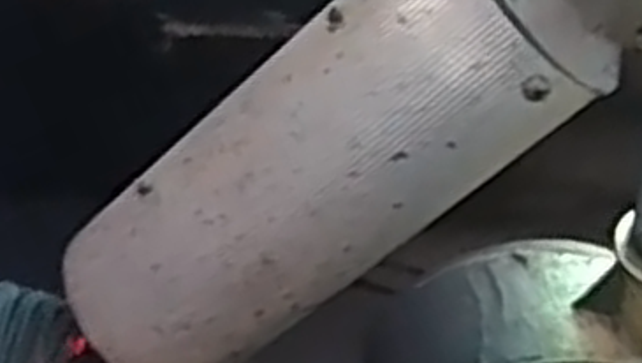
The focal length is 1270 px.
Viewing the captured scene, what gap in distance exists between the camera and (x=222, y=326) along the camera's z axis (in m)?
0.367

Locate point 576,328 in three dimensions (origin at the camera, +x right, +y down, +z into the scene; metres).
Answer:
(0.096, 0.055, 0.474)

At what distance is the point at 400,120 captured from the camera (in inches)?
12.71

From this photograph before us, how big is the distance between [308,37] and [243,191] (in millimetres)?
45

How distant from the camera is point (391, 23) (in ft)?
1.053

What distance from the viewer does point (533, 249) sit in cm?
49.8

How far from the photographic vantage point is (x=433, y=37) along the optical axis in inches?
12.36

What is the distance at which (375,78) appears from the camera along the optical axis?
0.322m

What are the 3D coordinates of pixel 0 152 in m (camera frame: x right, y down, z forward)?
(-0.171, -0.015, 0.688)

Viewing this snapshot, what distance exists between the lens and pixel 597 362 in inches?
18.31

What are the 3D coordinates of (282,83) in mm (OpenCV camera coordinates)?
(-10, -26, 341)

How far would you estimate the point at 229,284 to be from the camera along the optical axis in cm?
35.7

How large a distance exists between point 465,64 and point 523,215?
1.477 ft

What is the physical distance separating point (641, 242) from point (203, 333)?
16.9cm

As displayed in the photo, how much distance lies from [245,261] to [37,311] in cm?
9.0

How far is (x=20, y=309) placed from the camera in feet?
1.327
